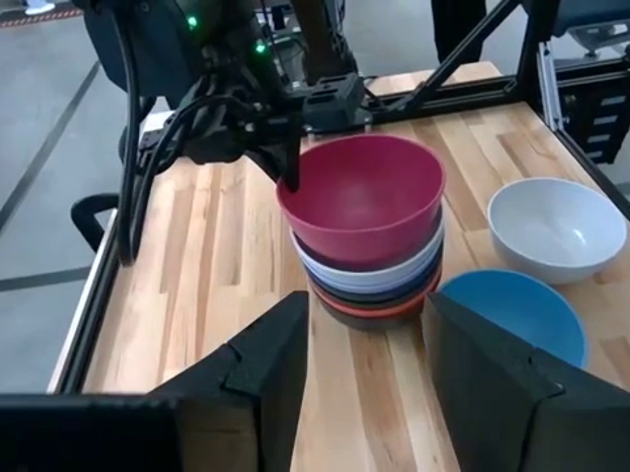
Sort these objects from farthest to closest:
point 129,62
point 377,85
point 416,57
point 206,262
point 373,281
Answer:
point 416,57 > point 377,85 > point 206,262 > point 373,281 > point 129,62

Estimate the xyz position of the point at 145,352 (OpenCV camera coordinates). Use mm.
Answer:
(-211, 144, 535)

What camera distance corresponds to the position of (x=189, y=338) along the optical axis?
1.765 feet

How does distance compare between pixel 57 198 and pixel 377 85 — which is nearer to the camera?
pixel 377 85

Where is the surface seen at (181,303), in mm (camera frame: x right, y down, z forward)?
(-179, 91, 582)

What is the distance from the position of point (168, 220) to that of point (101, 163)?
2142mm

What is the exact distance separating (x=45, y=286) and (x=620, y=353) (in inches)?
82.40

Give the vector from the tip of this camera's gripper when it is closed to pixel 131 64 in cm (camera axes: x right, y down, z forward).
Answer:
(-14.1, -13.8, 19.0)

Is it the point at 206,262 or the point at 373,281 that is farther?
the point at 206,262

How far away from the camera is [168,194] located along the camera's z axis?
2.489 ft

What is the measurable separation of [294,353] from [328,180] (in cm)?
36.5

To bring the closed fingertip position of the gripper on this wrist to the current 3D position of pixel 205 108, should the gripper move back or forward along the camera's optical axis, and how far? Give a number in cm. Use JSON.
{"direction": "forward", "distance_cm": 21.7}

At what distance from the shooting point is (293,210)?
41.2 centimetres

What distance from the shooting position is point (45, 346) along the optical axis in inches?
65.15

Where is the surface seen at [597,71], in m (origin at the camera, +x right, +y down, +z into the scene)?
(0.560, -0.327, 0.812)

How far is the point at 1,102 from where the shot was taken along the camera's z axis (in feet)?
11.034

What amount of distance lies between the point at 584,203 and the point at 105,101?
3.349 metres

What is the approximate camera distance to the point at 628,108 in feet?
2.690

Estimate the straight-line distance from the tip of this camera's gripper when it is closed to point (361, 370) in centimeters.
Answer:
39.0

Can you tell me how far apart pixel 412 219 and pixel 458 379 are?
0.274m

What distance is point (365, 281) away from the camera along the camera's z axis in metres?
0.394

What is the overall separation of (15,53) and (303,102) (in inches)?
195.03

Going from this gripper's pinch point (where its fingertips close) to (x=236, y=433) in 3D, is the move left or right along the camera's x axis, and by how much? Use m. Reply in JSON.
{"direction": "left", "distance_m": 0.025}

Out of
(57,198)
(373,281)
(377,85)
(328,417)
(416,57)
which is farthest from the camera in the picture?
(416,57)

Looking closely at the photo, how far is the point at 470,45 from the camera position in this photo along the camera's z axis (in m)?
0.723

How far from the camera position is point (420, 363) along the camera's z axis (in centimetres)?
46.8

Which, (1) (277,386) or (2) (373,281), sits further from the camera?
(2) (373,281)
